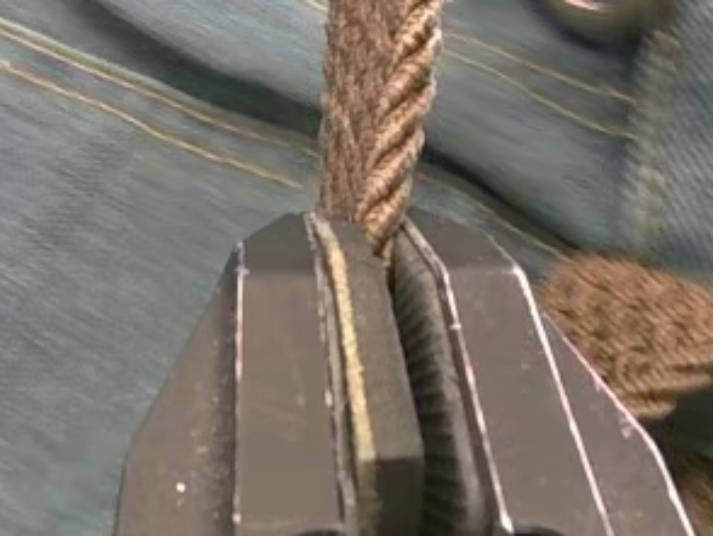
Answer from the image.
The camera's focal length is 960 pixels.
1. Estimate the distance that separates the point at [153, 134] and the point at [224, 481].
Options: 0.19 meters | 0.09 meters
0.09 meters
2. How far is it from the point at [590, 449] over to the braided belt at [386, 20]?
Options: 0.03 meters | 0.05 meters
0.05 meters
3. Determine whether the point at [253, 40] is positioned at a distance of less than 0.1 meters from the camera.
Options: No | Yes
No
4. depth from camera for the point at [224, 481]
Options: 0.02 meters | 0.04 meters | 0.03 meters | 0.06 meters
0.06 meters
5. I want the one farther from the camera, the braided belt at [386, 20] or the point at [590, 449].
Options: the braided belt at [386, 20] | the point at [590, 449]
the braided belt at [386, 20]
